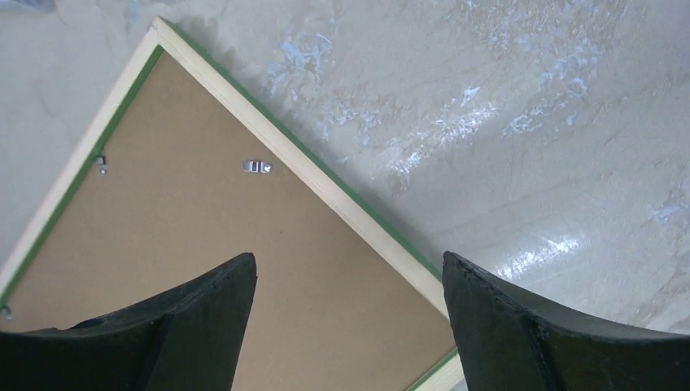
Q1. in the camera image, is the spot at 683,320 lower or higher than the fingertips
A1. lower

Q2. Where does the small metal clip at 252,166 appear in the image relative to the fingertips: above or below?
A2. above

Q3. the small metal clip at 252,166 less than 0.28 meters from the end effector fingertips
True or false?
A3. true

